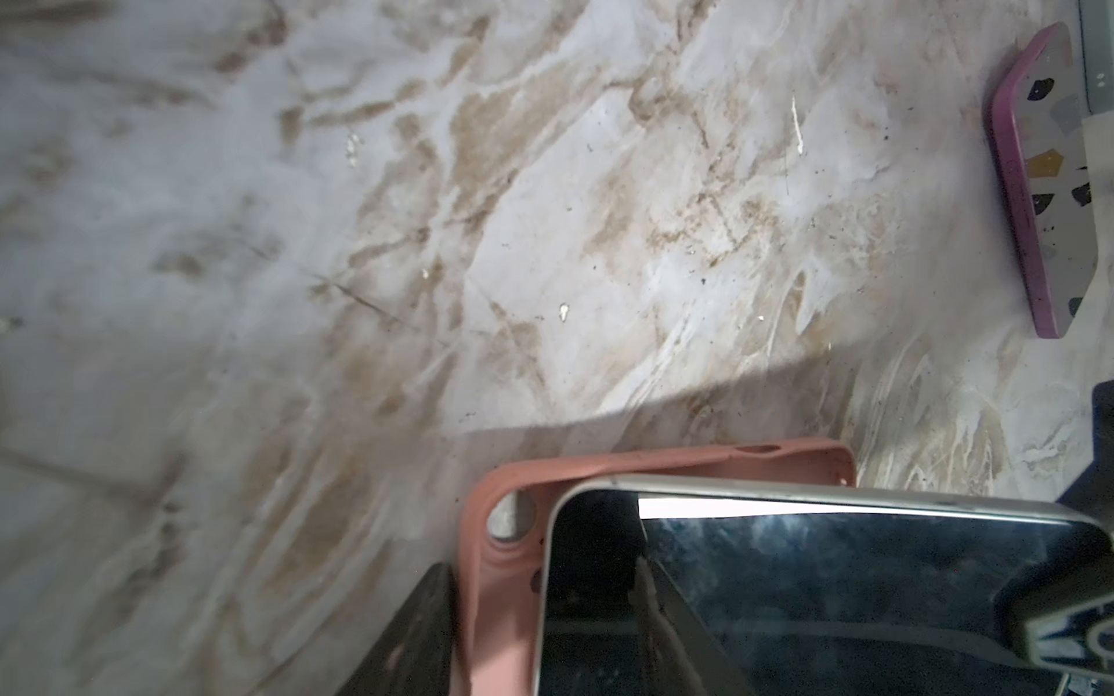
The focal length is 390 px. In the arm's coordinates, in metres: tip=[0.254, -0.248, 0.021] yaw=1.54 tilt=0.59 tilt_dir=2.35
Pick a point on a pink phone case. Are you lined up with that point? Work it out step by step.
Pink phone case: pixel (500, 633)
Where the gripper would land: (545, 592)
Error right in the image ~ -0.010 m
Error up in the image ~ -0.010 m
Image right, in the arm's axes = (cos(yaw), sin(yaw)) = (cos(1.54), sin(1.54)) = (0.031, 1.000)
Image up, in the arm's axes = (-sin(yaw), cos(yaw)) = (-1.000, 0.031)
Move = error right * image right + error up * image up = -0.010 * (0.031, 1.000) + (-0.010) * (-1.000, 0.031) = (0.010, -0.010) m
Goal = tip + move = (0.254, -0.248) + (0.010, -0.010) = (0.264, -0.258) m
Length of the move = sqrt(0.010**2 + (-0.010)**2) = 0.014 m
Lined up (within 0.02 m)? 0.014 < 0.02, so yes
